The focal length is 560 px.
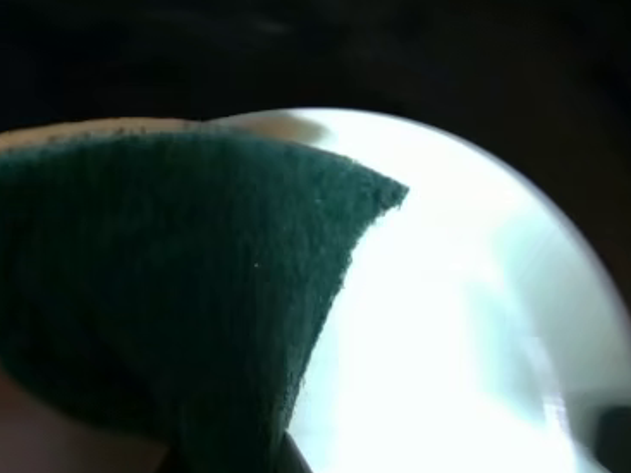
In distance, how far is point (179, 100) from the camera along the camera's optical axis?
0.11 metres

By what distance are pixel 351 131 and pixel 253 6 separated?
0.03 meters

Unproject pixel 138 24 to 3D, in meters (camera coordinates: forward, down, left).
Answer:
(0.106, -0.041, 0.035)

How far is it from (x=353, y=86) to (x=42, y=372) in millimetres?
91

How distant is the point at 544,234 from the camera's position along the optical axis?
0.16 metres

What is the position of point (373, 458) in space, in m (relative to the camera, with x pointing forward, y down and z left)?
(0.130, 0.051, -0.013)

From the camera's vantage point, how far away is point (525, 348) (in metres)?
0.15

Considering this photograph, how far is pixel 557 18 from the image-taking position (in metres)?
0.17

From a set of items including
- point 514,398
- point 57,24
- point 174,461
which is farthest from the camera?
point 514,398

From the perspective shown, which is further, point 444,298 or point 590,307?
point 590,307

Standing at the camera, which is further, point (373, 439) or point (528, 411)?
point (528, 411)

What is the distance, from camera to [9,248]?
0.281ft

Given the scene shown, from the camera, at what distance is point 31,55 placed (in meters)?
0.10

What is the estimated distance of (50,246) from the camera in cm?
8.7

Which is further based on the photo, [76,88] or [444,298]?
[444,298]

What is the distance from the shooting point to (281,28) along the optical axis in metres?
0.12

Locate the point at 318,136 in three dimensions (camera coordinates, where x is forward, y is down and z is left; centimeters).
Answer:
(12.6, -2.2, 0.0)

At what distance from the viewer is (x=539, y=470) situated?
0.504ft

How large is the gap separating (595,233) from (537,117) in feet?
0.13

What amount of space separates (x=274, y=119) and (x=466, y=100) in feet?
0.19

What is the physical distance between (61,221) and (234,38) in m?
0.06

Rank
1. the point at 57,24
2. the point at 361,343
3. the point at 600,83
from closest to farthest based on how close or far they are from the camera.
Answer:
the point at 57,24
the point at 361,343
the point at 600,83

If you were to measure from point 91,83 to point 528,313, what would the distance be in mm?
120
